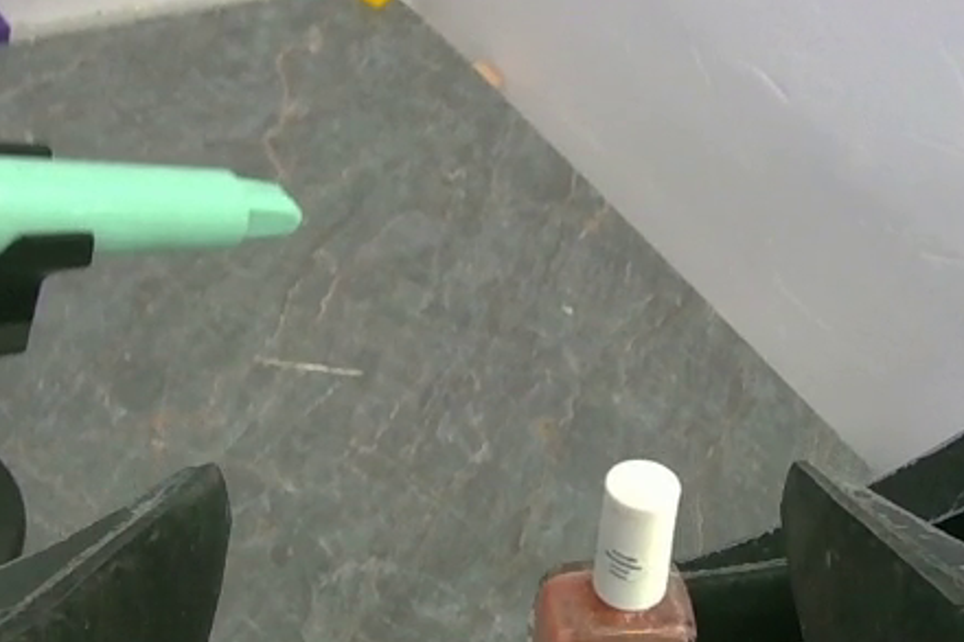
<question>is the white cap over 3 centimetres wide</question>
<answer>no</answer>
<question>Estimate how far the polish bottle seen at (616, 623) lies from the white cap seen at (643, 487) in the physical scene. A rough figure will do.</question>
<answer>approximately 4 centimetres</answer>
